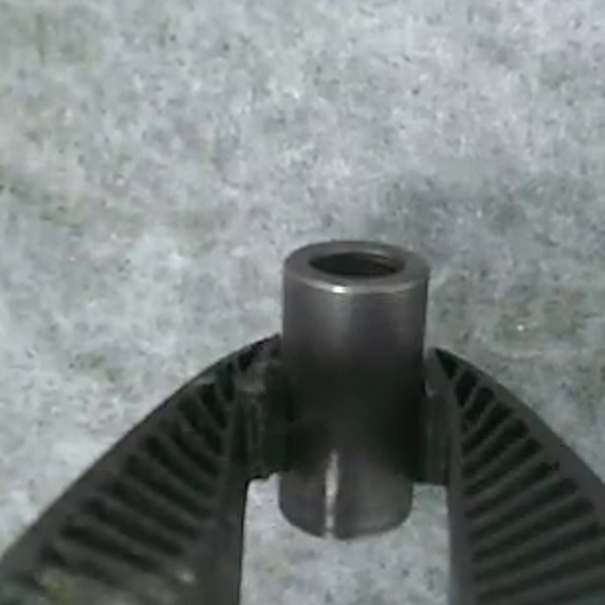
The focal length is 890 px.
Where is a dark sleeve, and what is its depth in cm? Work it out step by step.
Pixel: (352, 384)
Opposite edges: (349, 539), (355, 242)
Size in the image = sqrt((355 - 349)^2 + (539 - 242)^2) = 297 px
Real size ≈ 4.0 cm
Depth = focal length * real size / size in the image = 890 * 4.0 / 297 = 12.0 cm
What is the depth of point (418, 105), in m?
0.144
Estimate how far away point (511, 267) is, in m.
0.144
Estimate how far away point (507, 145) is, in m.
0.144
